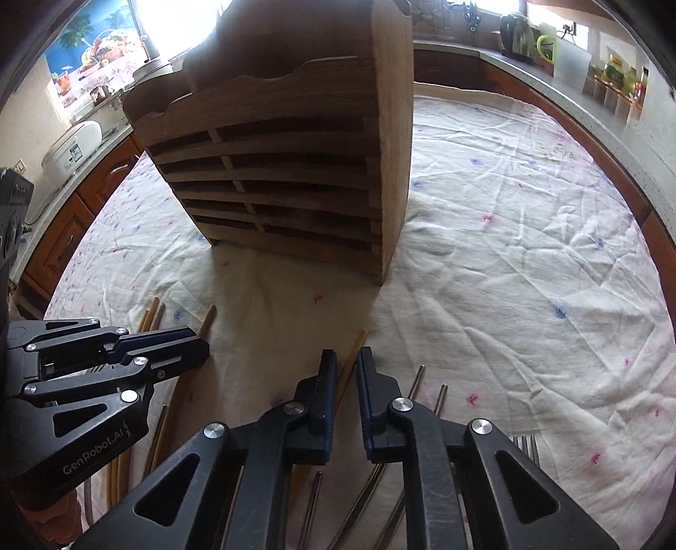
distance from camera to point (253, 345) - 0.137 metres.
distance from camera to point (366, 247) - 0.126 metres.
distance from camera to point (359, 458) - 0.101 metres.
distance from camera to point (493, 415) - 0.100 metres.
distance from camera to point (311, 202) - 0.111 metres.
distance from camera to point (246, 453) - 0.065 metres.
